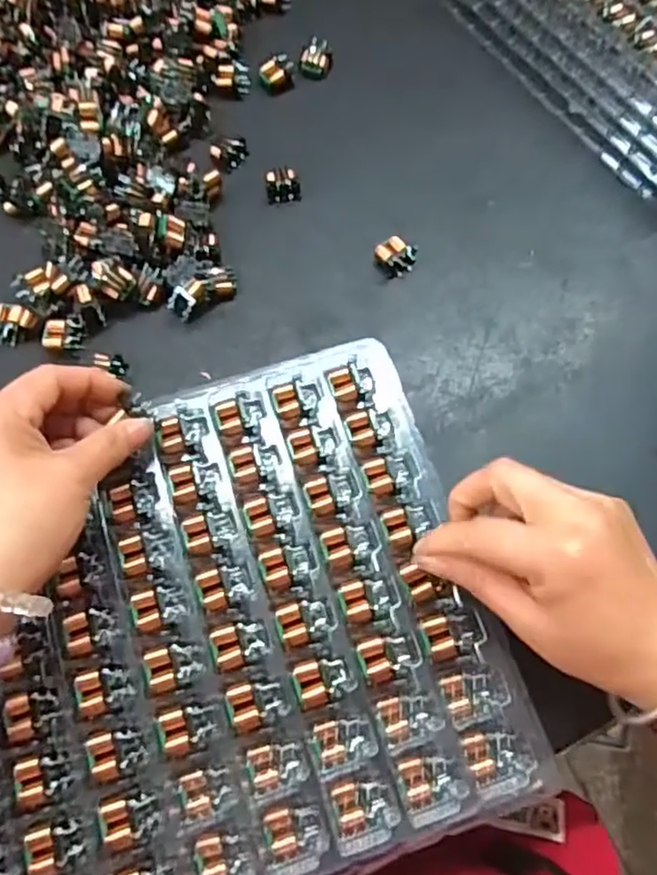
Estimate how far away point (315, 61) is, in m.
0.456
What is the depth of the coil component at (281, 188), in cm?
42.7
